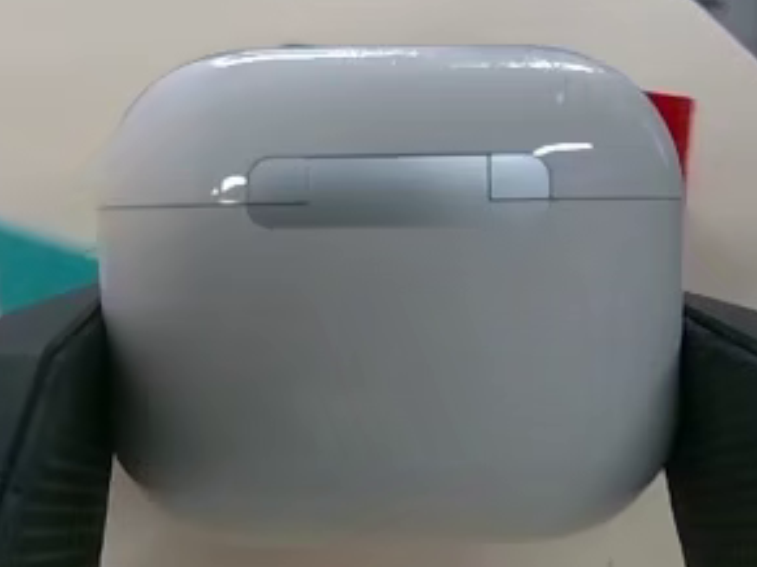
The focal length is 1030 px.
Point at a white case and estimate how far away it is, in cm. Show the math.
Pixel: (394, 292)
Edge pixels: (102, 292), (680, 292)
Size in the image = 680 - 102 = 578 px
Actual size ~ 4.9 cm
Depth = focal length * actual size / size in the image = 1030 * 4.9 / 578 = 8.7 cm
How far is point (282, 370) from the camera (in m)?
0.085
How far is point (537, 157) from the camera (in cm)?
8.3
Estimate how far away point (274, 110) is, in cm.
8.5
